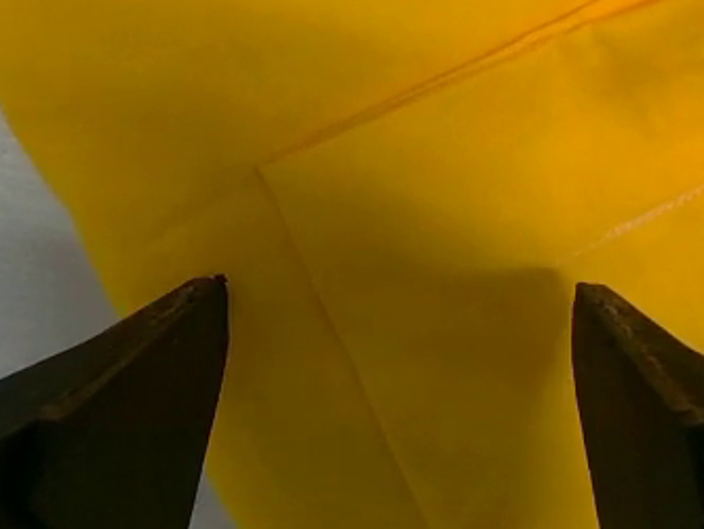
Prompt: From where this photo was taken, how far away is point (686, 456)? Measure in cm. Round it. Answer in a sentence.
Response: Point (686, 456) appears at a camera distance of 8 cm.

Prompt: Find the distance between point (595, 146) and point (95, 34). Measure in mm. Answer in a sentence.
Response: The 3D distance between point (595, 146) and point (95, 34) comes to 96 mm.

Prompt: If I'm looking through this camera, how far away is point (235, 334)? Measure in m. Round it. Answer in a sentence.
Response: The depth of point (235, 334) is 0.17 m.

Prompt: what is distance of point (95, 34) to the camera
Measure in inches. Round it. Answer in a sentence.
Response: The z-distance from the camera to point (95, 34) is 6 in.

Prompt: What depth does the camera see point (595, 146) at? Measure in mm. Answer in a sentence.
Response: The depth of point (595, 146) is 160 mm.

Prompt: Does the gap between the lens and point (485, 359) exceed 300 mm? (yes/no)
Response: no

